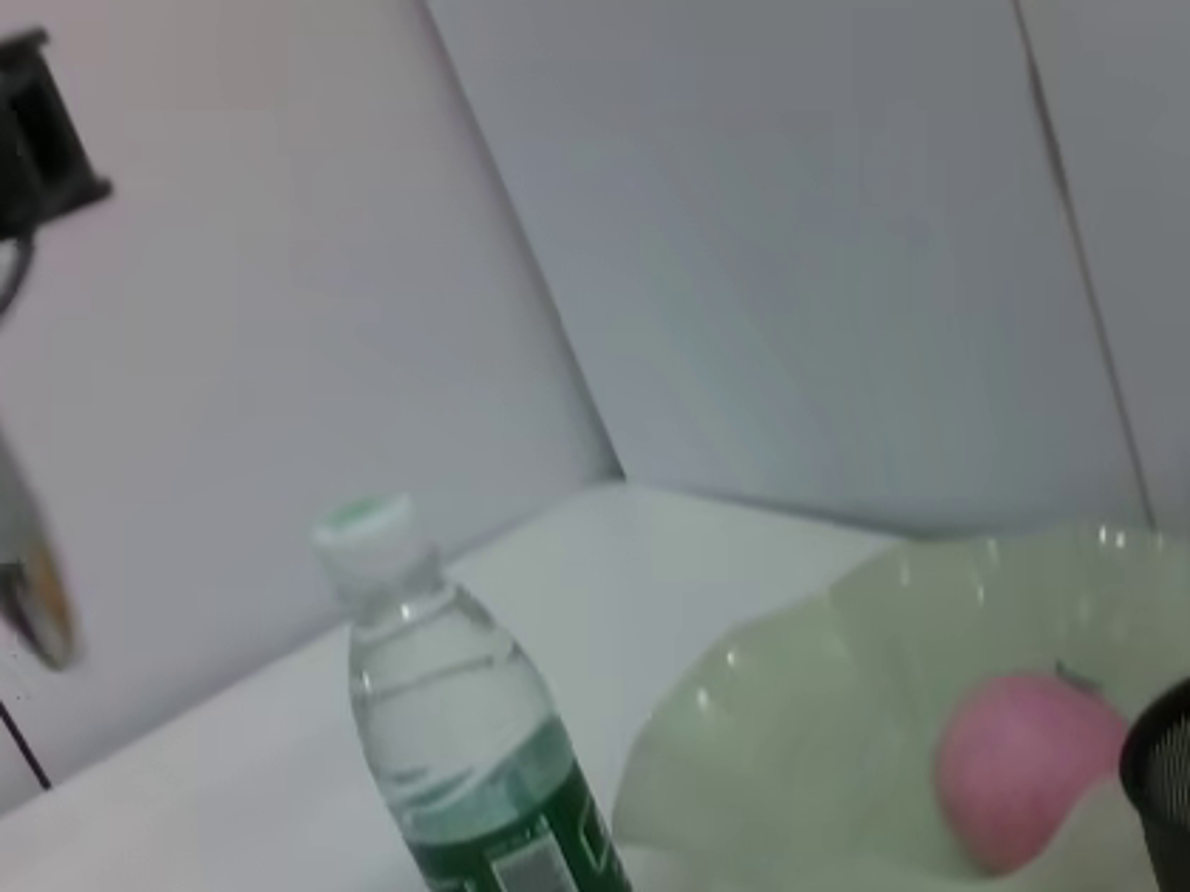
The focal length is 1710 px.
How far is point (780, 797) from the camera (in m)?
0.600
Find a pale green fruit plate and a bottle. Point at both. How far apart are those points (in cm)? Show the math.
Pale green fruit plate: pixel (780, 765), depth ≈ 60.7 cm
Bottle: pixel (466, 743), depth ≈ 50.7 cm
Gap across the image ≈ 10.1 cm
Depth gap = 60.7 - 50.7 = 10.0 cm
Total distance = √(gap across the image² + depth gap²) = √(10.1² + 10.0²) = 14.2 cm
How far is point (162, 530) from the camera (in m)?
0.904
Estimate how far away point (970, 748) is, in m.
0.518
